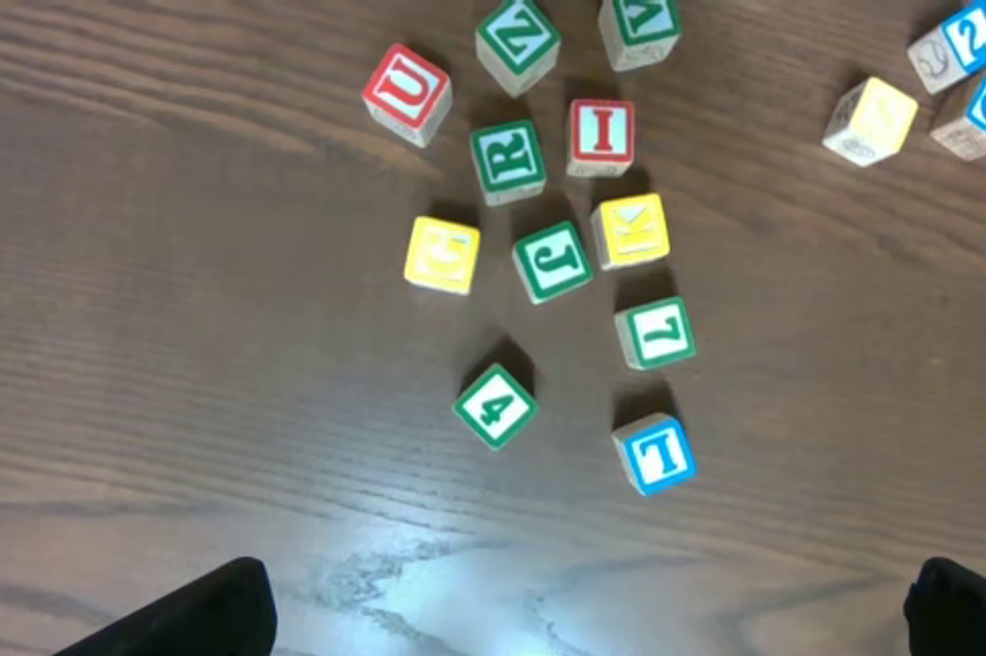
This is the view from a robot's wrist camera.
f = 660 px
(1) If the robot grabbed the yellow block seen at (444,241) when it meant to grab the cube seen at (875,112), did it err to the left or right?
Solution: left
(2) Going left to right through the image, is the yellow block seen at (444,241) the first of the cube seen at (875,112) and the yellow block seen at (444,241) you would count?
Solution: yes
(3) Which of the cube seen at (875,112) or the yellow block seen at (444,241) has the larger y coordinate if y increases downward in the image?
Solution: the yellow block
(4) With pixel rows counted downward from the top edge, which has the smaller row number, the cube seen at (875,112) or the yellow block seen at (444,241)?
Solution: the cube
